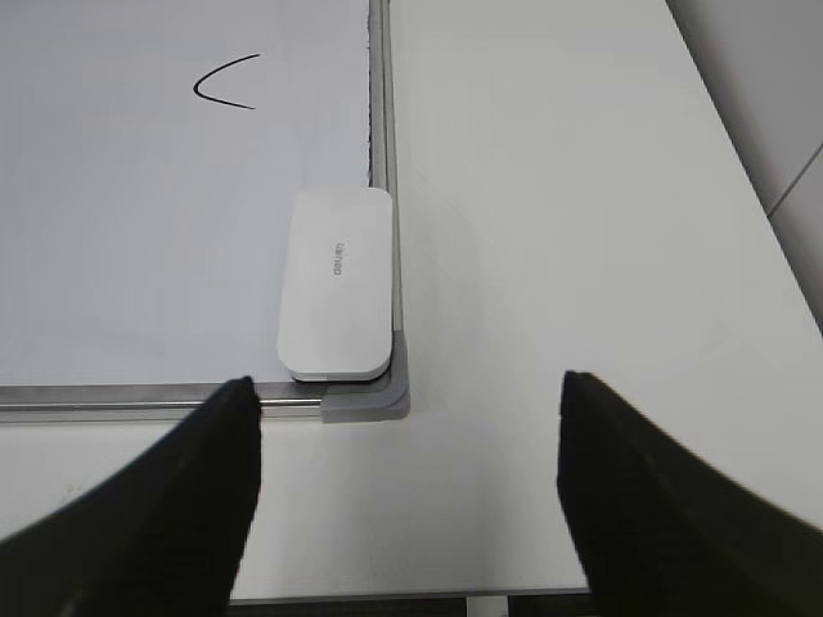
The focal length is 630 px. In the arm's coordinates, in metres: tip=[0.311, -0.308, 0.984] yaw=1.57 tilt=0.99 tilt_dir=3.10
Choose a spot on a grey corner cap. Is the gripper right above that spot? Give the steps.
Grey corner cap: at (372, 402)
Spot straight below the gripper: (373, 575)
Offset right in the image: about -0.003 m
Offset up in the image: about 0.079 m
Image right, in the arm's axes = (cos(yaw), sin(yaw)) = (cos(1.57), sin(1.57)) = (0.001, 1.000)
Image up, in the arm's axes = (-sin(yaw), cos(yaw)) = (-1.000, 0.001)
Move = offset right * image right + offset up * image up = -0.003 * (0.001, 1.000) + 0.079 * (-1.000, 0.001) = (-0.079, -0.003) m
Goal = tip + move = (0.311, -0.308) + (-0.079, -0.003) = (0.232, -0.311) m
Length of the move = sqrt((-0.079)^2 + (-0.003)^2) = 0.079 m
Lined up (within 0.02 m)? 0.079 >= 0.02, so no
